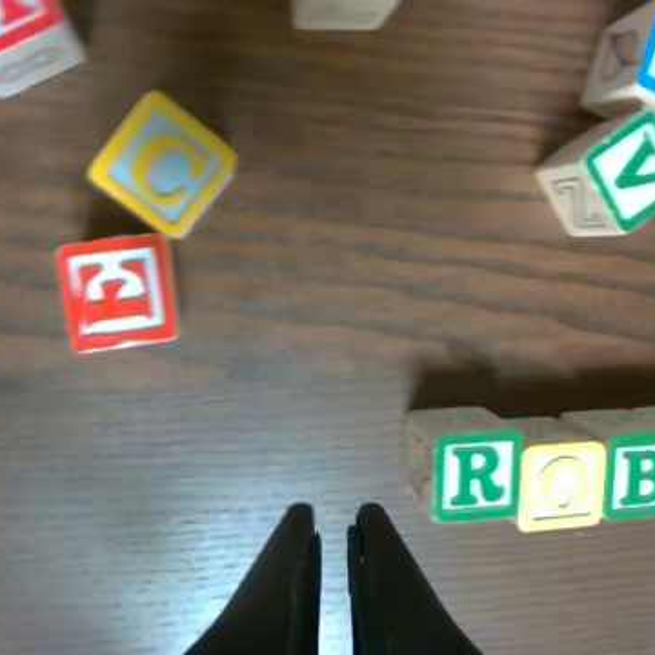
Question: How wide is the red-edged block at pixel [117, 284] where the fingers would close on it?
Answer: 30 mm

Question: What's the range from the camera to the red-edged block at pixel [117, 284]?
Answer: 163 mm

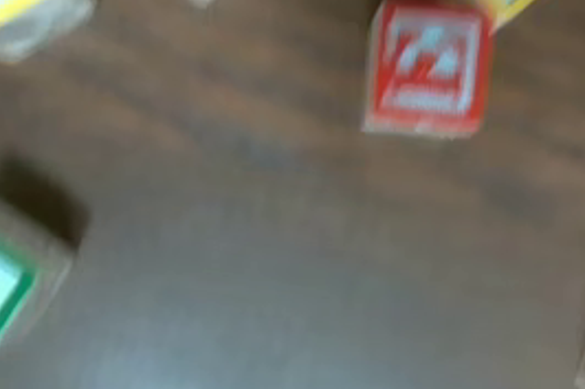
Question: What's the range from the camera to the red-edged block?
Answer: 181 mm

